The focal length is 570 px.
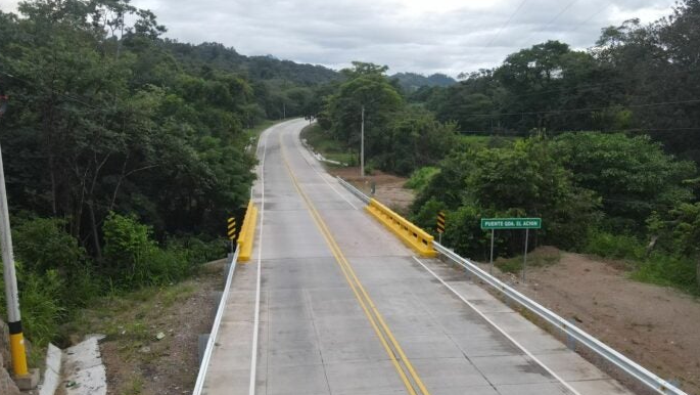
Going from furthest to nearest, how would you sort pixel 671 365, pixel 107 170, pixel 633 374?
pixel 107 170
pixel 671 365
pixel 633 374

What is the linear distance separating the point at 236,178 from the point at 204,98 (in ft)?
48.9

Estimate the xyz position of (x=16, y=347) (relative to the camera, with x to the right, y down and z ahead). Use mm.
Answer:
(-6692, 3007, 11429)

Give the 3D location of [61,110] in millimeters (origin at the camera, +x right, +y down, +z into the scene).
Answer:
(-11601, -3517, 22985)

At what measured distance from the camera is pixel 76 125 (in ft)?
78.4

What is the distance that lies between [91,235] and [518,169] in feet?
71.9

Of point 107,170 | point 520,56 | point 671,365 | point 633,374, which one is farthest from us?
point 520,56

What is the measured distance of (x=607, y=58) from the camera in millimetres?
67560

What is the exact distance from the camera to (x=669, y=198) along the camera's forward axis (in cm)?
3152

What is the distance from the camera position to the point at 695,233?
1914 centimetres

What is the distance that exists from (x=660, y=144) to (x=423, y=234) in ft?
71.3

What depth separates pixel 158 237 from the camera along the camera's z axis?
34318 mm

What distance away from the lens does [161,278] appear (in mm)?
22369

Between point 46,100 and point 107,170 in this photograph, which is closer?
point 46,100

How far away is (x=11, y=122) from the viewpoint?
2566cm

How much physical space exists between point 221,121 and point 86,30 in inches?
555

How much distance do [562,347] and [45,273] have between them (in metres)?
16.2

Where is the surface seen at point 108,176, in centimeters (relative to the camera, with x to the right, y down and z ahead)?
(-1278, -111, 3026)

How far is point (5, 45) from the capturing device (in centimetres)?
3046

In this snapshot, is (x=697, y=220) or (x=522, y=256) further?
(x=522, y=256)

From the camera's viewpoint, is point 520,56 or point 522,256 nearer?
point 522,256

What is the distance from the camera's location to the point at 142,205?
30.7m

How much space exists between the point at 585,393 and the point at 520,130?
73.8 meters
